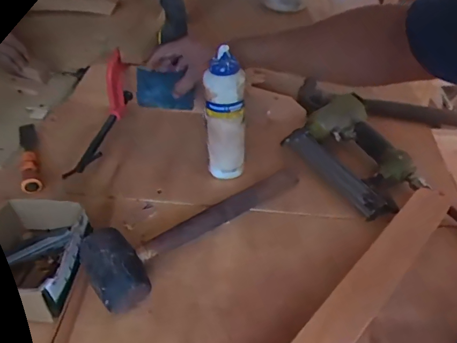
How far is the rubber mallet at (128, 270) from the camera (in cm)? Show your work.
Edge pixels: (106, 308), (293, 168)
Physical span across the view ≈ 32.0 cm
Span in pixels = √((293 - 106)² + (308 - 168)²) = 234 px
Focal length ≈ 390 px
Depth = focal length × physical span / span in pixels = 390 × 32.0 / 234 = 53.3 cm
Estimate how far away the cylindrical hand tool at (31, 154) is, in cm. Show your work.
Edge pixels: (24, 125), (33, 193)
Physical span across the view ≈ 11.2 cm
Span in pixels = √((33 - 24)² + (193 - 125)²) = 69 px
Depth = focal length × physical span / span in pixels = 390 × 11.2 / 69 = 63.3 cm
